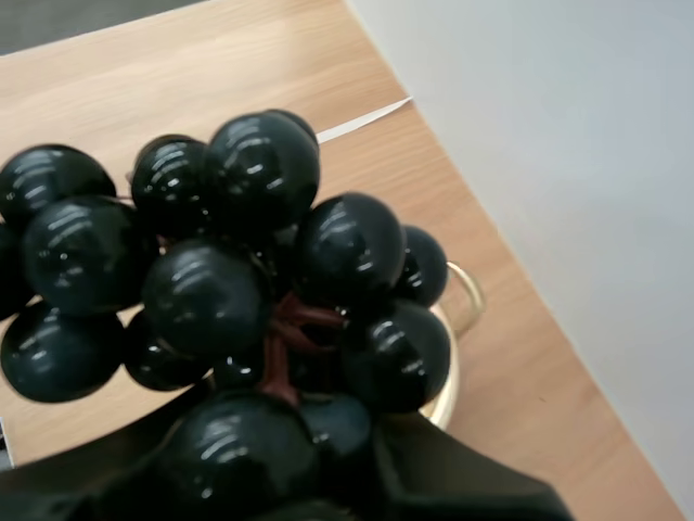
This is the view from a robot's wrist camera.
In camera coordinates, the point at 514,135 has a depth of 34.1 centimeters.
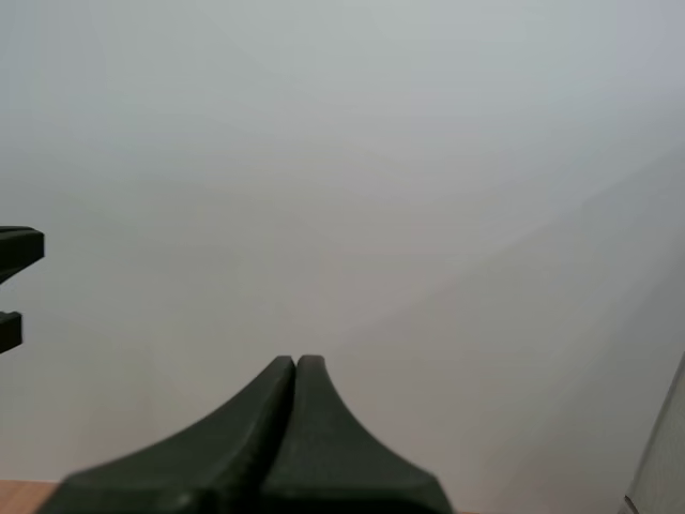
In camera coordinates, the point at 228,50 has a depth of 40.4 centimeters.
